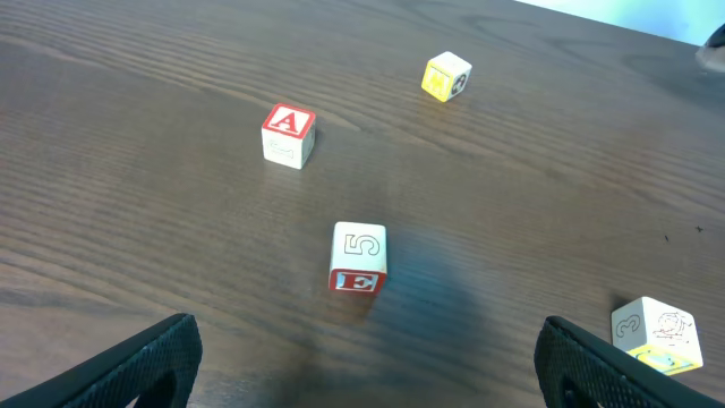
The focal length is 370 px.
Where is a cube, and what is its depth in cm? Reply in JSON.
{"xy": [358, 262], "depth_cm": 19.8}
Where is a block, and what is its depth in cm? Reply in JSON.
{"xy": [653, 328], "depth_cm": 20.4}
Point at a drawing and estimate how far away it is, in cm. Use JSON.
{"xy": [630, 322], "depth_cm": 21.7}
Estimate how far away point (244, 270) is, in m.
0.219
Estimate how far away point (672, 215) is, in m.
0.303
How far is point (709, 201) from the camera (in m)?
0.321
